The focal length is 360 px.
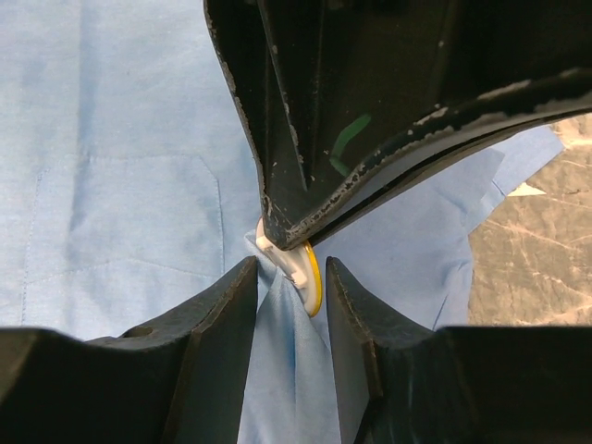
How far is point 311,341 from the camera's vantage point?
0.157 m

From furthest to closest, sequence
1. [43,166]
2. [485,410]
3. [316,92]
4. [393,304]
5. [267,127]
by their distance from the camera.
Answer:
[43,166] > [393,304] > [267,127] > [316,92] > [485,410]

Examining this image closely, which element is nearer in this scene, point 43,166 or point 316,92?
point 316,92

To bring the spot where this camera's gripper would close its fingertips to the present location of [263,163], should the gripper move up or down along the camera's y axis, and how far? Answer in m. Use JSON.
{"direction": "up", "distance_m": 0.036}

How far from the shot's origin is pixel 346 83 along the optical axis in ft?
0.247

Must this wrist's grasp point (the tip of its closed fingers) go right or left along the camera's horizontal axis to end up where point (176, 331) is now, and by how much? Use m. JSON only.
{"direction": "left", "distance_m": 0.021}

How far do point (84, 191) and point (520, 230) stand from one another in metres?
0.293

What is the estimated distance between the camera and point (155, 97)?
248 millimetres

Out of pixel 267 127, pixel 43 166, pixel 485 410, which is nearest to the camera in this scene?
pixel 485 410

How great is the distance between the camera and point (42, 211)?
8.98 inches

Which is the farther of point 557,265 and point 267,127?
point 557,265

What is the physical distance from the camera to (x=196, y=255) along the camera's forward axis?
0.770 ft

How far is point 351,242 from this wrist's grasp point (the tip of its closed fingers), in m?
0.059

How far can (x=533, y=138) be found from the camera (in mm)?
250

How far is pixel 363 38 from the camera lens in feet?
0.224

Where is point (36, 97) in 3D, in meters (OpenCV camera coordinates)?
(-0.179, -0.082, 0.243)

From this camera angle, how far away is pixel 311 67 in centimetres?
8.1

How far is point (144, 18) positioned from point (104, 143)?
0.309 ft

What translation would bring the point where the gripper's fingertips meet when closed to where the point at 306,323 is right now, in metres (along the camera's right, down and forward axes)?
(0.007, 0.025, 0.003)

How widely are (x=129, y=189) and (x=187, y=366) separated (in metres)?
0.203

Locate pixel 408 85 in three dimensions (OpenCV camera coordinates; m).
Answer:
(0.018, -0.023, 0.062)

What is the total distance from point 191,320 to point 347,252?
0.411 ft

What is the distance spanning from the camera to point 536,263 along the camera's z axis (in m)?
0.247

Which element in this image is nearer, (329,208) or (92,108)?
(329,208)

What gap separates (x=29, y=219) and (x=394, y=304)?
0.230 m

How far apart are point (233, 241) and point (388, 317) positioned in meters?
0.170

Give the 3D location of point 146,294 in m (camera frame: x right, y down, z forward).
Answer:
(-0.097, 0.047, 0.226)
